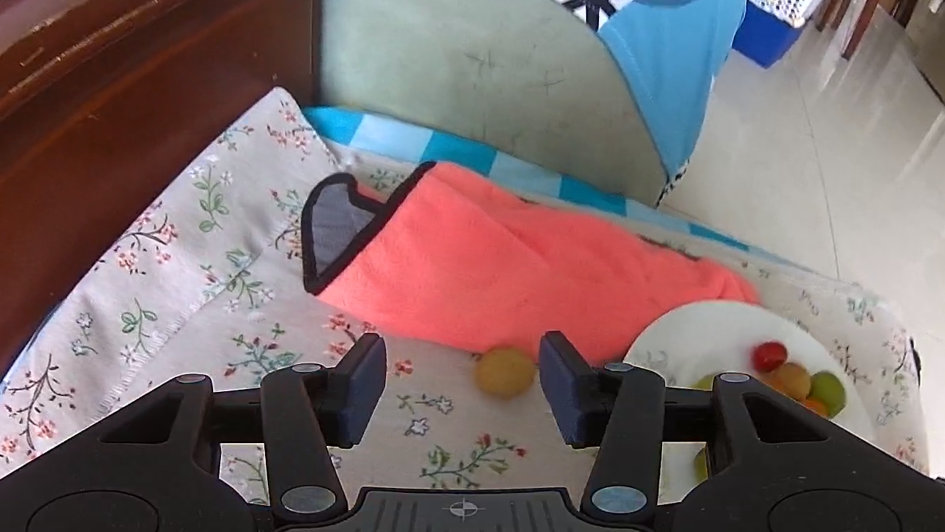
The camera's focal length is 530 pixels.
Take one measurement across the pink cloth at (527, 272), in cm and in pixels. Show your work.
Real span ≈ 25.0 cm
Edge pixels: (302, 222), (679, 306)
Apparent span = sqrt((679 - 302)^2 + (306 - 222)^2) = 386 px
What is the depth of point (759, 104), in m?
1.296
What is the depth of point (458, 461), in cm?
24.3
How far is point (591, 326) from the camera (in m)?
0.296
